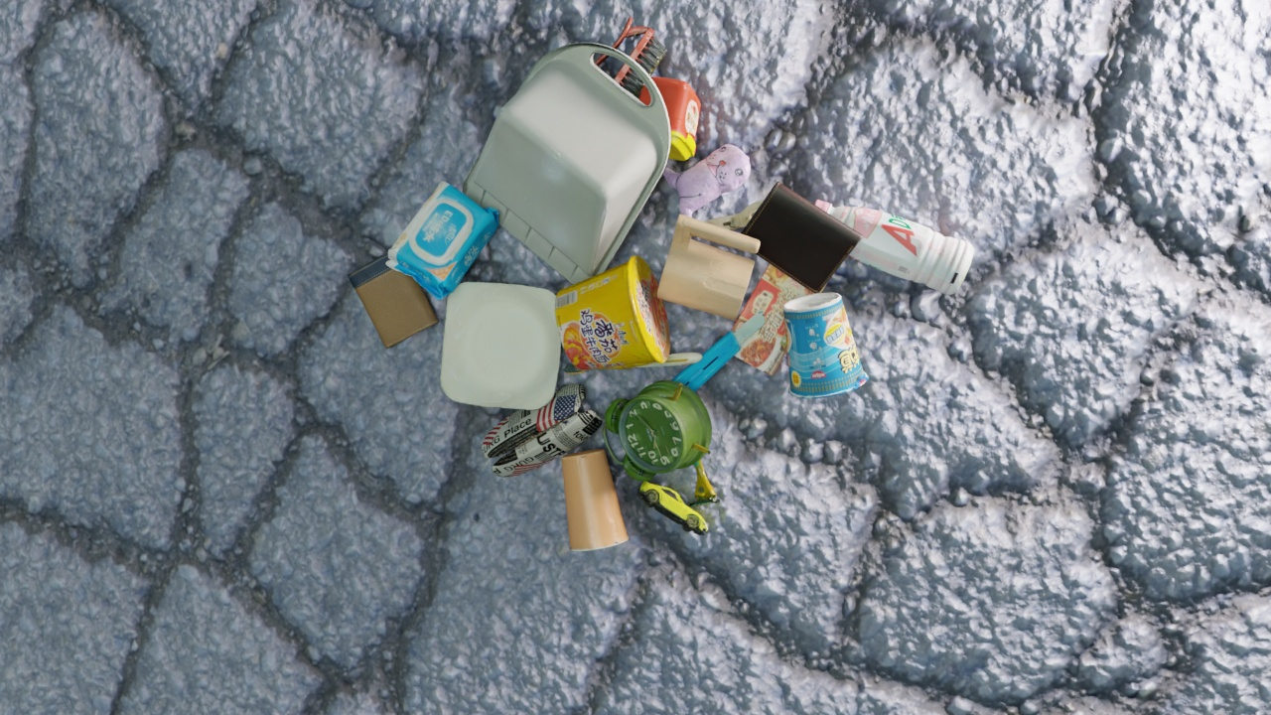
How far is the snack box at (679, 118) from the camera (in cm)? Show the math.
Endpoints: (669, 77), (686, 160)
Actual size ≈ 10.4 cm
Size in pixels = sqrt((686 - 669)^2 + (160 - 77)^2) = 85 px
Focal length ≈ 910 px
Distance = focal length * actual size / size in pixels = 910 * 10.4 / 85 = 111.3 cm
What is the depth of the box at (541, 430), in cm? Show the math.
Endpoints: (492, 470), (596, 413)
Actual size ≈ 15.7 cm
Size in pixels = sqrt((596 - 492)^2 + (470 - 413)^2) = 119 px
Distance = focal length * actual size / size in pixels = 910 * 15.7 / 119 = 120.1 cm
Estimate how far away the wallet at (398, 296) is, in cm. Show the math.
Endpoints: (374, 259), (414, 335)
Actual size ≈ 11.5 cm
Size in pixels = sqrt((414 - 374)^2 + (335 - 259)^2) = 86 px
Distance = focal length * actual size / size in pixels = 910 * 11.5 / 86 = 121.7 cm
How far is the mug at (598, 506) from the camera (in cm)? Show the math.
Endpoints: (578, 452), (600, 549)
Actual size ≈ 13.0 cm
Size in pixels = sqrt((600 - 578)^2 + (549 - 452)^2) = 99 px
Distance = focal length * actual size / size in pixels = 910 * 13.0 / 99 = 119.5 cm
